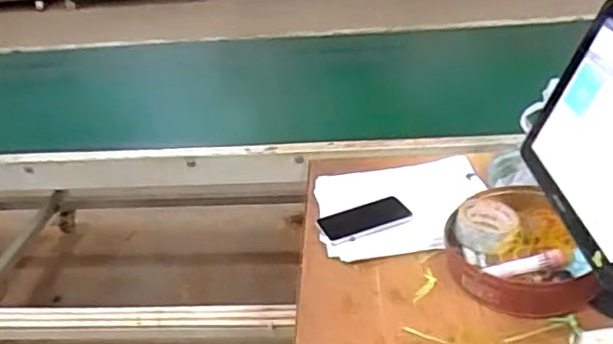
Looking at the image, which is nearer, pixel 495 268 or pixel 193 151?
pixel 495 268

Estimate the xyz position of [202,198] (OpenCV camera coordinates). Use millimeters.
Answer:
(-397, 101, 2229)

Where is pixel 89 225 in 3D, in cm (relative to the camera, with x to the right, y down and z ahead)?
(-92.5, 22.8, 249.7)

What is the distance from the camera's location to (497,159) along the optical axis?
45.76 inches

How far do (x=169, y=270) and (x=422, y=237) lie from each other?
1486 millimetres

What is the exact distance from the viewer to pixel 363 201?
1.108 meters

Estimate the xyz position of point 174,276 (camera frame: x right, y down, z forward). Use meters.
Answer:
(-0.509, 0.401, 2.251)

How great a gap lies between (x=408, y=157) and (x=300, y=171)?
9.50 inches

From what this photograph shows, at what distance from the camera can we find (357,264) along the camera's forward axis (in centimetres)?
96.6

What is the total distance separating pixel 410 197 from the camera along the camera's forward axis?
108.6 cm

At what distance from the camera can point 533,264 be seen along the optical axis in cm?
89.0

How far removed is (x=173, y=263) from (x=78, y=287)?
0.358m

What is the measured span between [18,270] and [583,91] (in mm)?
1996

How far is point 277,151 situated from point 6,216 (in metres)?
1.446

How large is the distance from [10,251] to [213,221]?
79.7 centimetres

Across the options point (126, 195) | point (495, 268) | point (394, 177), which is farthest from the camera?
point (126, 195)

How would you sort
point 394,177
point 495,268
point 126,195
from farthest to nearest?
point 126,195, point 394,177, point 495,268

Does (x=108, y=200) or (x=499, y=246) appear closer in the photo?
(x=499, y=246)

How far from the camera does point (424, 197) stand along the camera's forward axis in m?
1.091

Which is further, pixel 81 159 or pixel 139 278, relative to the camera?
pixel 139 278

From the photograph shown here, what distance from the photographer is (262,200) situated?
2261mm

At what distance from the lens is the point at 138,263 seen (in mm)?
2288

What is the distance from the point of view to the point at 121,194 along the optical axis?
221.3 centimetres
